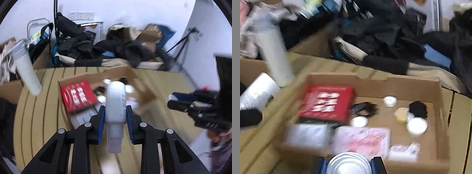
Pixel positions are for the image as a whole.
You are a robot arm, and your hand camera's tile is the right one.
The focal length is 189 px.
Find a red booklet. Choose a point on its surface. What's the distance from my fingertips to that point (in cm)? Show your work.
Where the fingertips would meet: pixel (350, 164), depth ≈ 12.9 cm
Red booklet: pixel (328, 102), depth ≈ 41.0 cm
Forward = object depth - fingertip depth = 41.0 - 12.9 = 28.1 cm
Right of the fingertips ≈ -4.6 cm
Down from the fingertips ≈ -6.1 cm
Total distance = √(forward² + right² + down²) = √(28.1² + (-4.6)² + (-6.1)²) = 29.1 cm
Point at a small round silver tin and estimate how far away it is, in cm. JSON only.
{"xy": [349, 173], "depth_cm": 11.4}
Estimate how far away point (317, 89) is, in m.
0.44
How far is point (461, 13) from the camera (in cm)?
56.4
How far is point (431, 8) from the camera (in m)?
0.67
